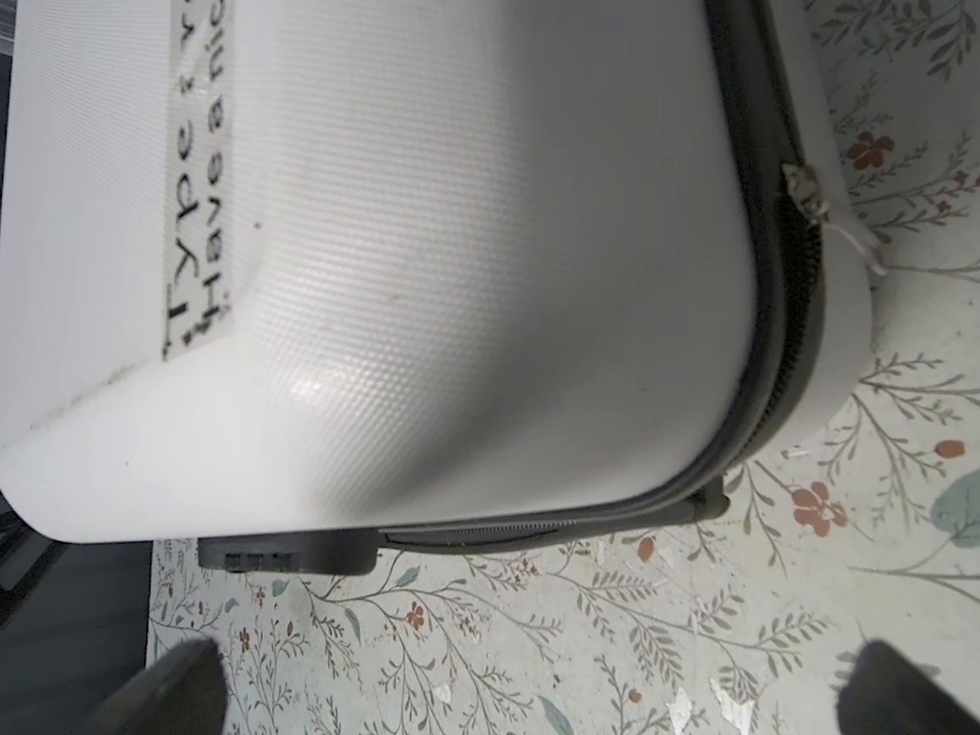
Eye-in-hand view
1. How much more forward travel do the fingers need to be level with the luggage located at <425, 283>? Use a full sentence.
Ignoring sideways offset, the luggage located at <425, 283> is ahead of the fingertips along the tool axis by 2.1 cm.
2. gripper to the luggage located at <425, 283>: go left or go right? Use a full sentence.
With the gripper as reference, the luggage located at <425, 283> sits to the left.
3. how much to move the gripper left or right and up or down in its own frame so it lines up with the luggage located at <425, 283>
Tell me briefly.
Move the gripper 1.4 cm left and 5.0 cm up.
